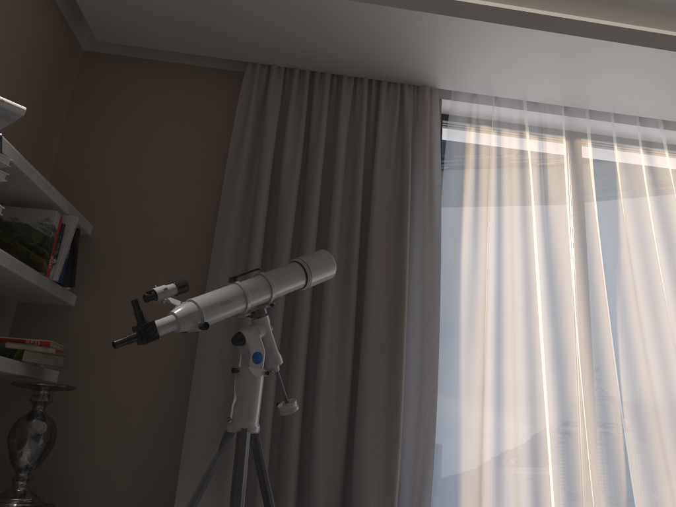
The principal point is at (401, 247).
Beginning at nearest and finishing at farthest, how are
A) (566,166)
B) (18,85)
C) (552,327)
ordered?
(18,85) < (552,327) < (566,166)

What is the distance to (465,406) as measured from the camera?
2.59 metres

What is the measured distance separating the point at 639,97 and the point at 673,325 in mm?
1195

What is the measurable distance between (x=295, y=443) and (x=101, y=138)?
171 cm

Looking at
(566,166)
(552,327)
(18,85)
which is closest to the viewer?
(18,85)

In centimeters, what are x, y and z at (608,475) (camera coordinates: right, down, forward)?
(94, 104, 264)

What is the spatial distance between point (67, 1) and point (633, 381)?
3.19 meters

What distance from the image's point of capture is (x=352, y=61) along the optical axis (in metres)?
2.87

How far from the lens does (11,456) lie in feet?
6.76

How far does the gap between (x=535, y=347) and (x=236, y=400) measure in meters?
1.44

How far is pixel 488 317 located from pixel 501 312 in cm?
7

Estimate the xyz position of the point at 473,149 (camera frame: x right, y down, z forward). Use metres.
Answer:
(0.38, -0.52, 3.05)

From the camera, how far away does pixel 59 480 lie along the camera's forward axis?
2320 mm

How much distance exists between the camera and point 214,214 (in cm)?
275

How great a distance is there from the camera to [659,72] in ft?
9.29

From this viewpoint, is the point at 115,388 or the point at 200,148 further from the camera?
the point at 200,148

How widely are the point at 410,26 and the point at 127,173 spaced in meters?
1.49

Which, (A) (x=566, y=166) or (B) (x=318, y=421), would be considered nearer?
(B) (x=318, y=421)

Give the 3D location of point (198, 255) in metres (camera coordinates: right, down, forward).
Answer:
(-0.94, 0.03, 2.68)

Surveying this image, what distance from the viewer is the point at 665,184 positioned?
3.13 metres

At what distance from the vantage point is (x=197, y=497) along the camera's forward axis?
1773 mm

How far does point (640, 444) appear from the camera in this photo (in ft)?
8.92

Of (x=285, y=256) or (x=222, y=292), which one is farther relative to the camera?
(x=285, y=256)
